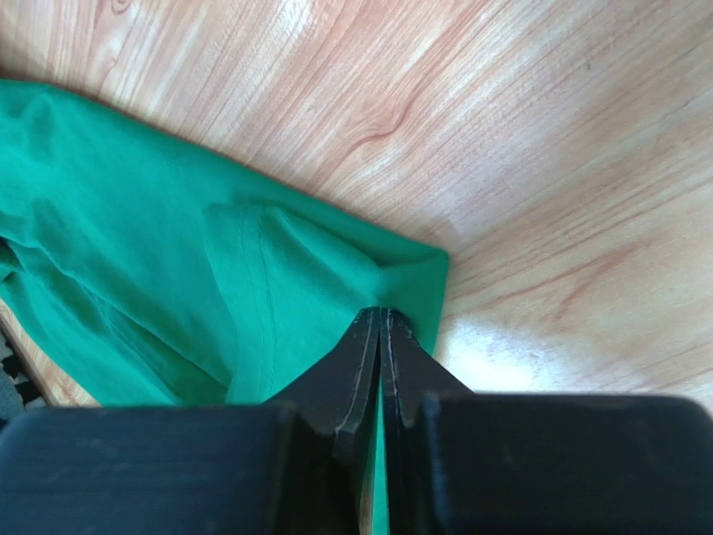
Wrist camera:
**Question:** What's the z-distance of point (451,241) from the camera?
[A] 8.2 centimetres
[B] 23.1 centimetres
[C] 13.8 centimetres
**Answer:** C

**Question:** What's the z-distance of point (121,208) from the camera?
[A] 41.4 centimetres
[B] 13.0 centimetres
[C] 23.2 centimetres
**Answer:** C

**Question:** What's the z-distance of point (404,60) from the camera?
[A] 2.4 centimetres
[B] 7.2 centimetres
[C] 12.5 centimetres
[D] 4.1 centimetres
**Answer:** C

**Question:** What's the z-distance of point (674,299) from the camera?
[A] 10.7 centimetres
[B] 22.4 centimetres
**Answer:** A

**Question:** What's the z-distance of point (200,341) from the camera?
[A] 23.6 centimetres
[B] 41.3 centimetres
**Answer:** A

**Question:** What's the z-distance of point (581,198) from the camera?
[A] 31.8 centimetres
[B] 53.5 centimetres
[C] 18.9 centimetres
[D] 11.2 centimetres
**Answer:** D

